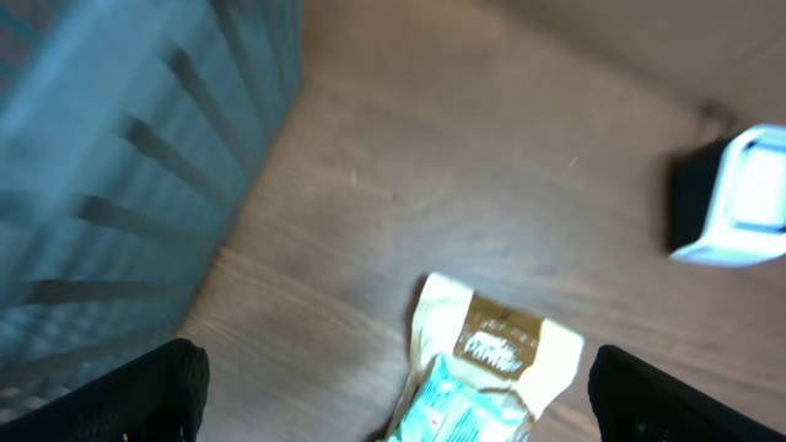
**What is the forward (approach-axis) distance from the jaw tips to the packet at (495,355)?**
about 192 millimetres

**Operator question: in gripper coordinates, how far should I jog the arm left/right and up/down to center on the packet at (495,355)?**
89 millimetres right and 187 millimetres down

